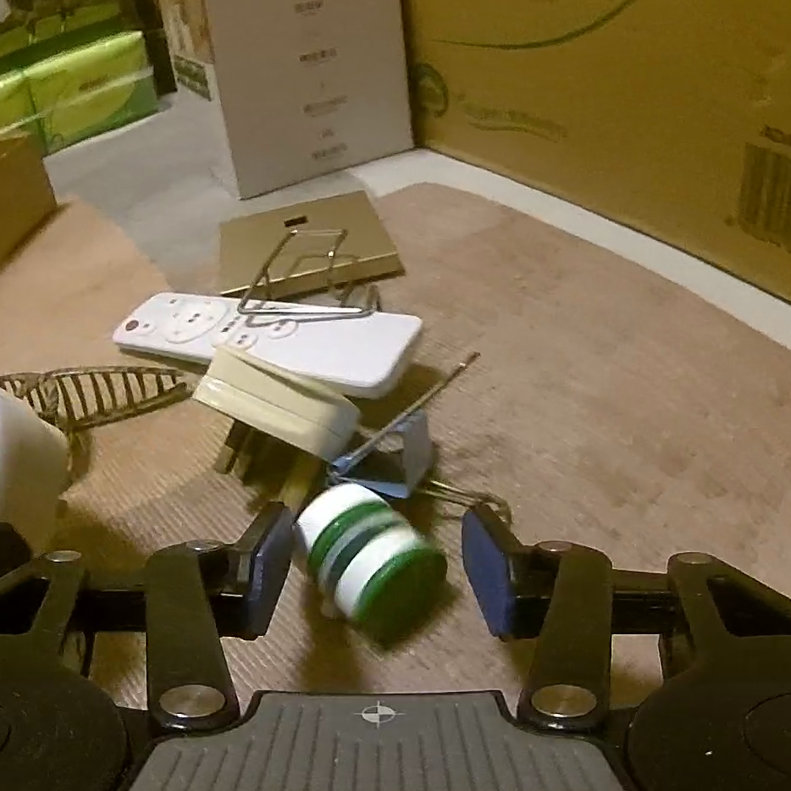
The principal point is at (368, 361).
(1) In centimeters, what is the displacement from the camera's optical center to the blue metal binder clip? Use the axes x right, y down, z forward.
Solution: (1.0, 2.5, 18.9)
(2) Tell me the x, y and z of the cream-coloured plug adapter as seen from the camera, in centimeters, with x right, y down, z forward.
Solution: (-3.0, 1.4, 18.8)
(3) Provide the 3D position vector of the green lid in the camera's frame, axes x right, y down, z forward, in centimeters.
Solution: (0.6, 5.3, 14.5)
